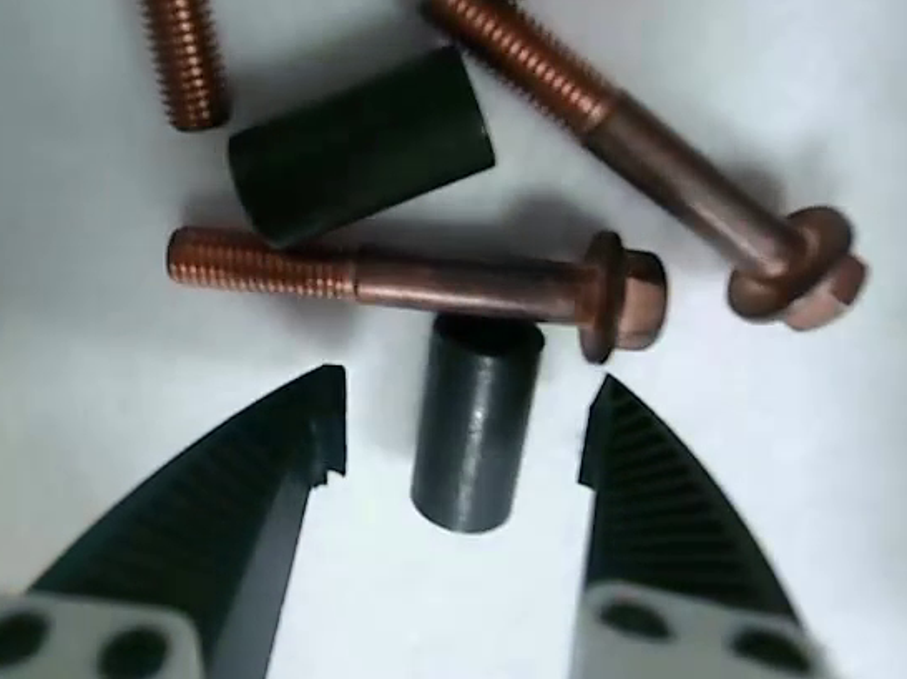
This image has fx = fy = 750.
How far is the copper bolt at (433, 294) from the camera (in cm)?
11.2
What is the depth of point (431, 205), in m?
0.118
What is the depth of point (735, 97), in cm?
11.3
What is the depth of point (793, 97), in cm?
11.3
